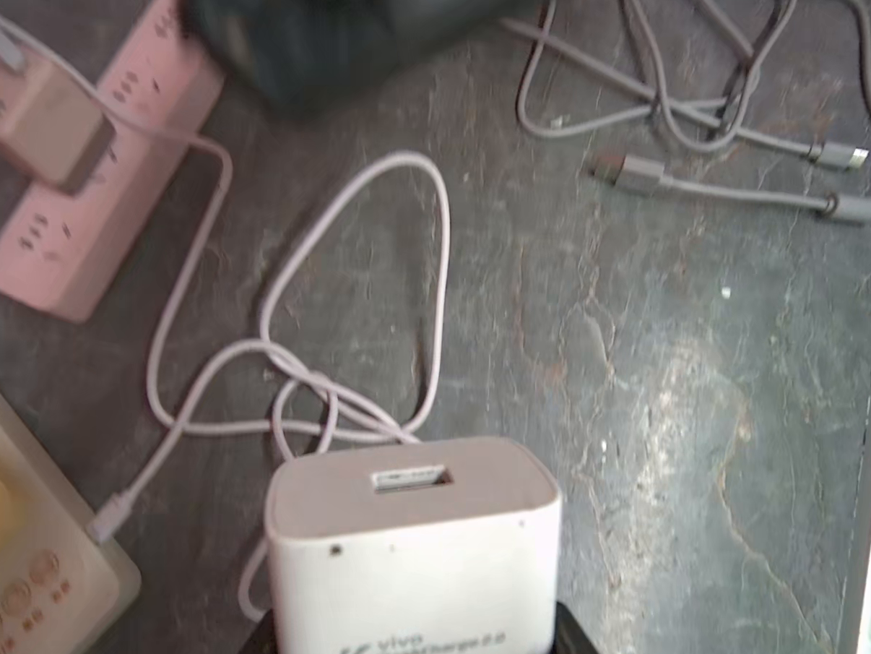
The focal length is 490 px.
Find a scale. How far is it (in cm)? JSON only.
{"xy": [26, 622], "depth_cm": 20.3}
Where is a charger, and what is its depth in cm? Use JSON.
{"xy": [412, 600], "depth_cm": 7.0}
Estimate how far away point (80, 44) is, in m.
0.297
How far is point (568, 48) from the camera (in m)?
0.287
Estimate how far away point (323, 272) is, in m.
0.258
